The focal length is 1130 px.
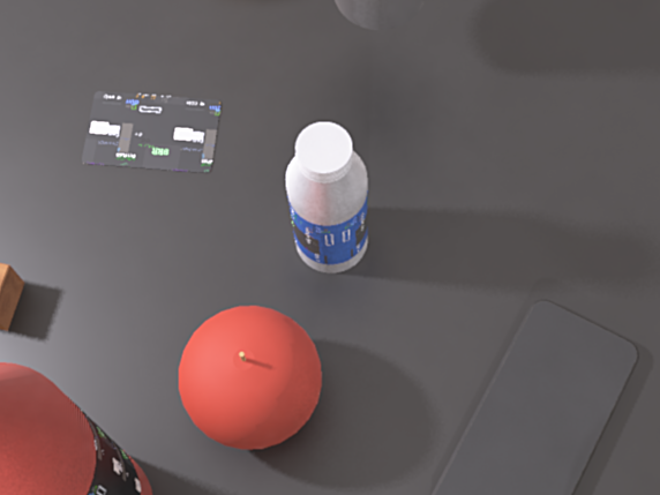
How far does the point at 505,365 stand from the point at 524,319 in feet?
0.10

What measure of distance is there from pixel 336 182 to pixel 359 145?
139 mm

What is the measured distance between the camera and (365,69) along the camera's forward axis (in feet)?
2.51

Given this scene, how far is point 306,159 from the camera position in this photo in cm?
59.7

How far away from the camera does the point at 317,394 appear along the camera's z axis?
0.64 meters

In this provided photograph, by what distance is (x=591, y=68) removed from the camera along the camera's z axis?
29.92 inches

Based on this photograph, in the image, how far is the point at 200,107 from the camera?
75.8 cm

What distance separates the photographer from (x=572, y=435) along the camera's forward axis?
26.07 inches

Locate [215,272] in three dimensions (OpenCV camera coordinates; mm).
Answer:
(-72, 16, 715)

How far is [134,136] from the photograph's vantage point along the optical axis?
0.75 metres

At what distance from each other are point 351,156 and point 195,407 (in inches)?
6.43

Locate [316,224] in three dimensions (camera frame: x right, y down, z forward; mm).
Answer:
(-8, -13, 641)

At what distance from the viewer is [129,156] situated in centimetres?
74.6

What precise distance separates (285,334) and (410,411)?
102 millimetres

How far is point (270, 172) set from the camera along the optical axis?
0.74 meters

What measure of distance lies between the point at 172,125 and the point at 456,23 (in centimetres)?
20.6

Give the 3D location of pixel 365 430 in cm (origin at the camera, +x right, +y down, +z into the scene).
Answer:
(2.1, 11.0, 67.6)
